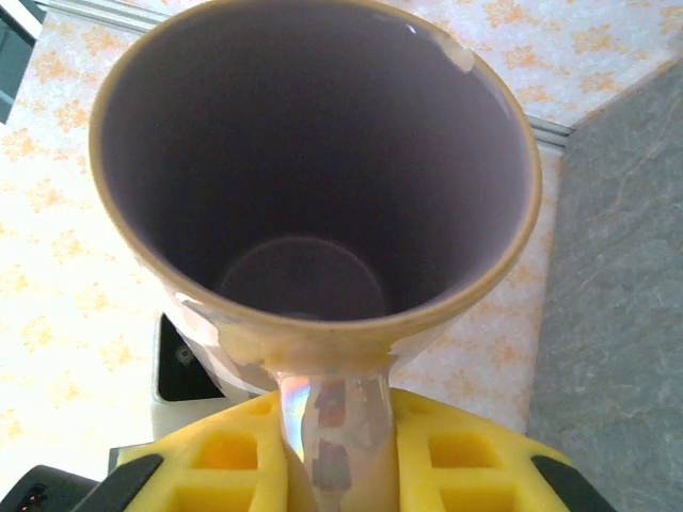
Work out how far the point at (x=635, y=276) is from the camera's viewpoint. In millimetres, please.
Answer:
About 502 millimetres
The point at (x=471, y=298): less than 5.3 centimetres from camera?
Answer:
No
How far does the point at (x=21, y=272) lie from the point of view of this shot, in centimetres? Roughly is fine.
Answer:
About 65 centimetres
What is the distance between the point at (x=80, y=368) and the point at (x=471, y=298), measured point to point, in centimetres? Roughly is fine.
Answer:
About 74 centimetres
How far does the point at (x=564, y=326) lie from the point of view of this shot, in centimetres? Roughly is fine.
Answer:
About 62 centimetres
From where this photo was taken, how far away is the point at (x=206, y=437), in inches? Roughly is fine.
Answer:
About 3 inches
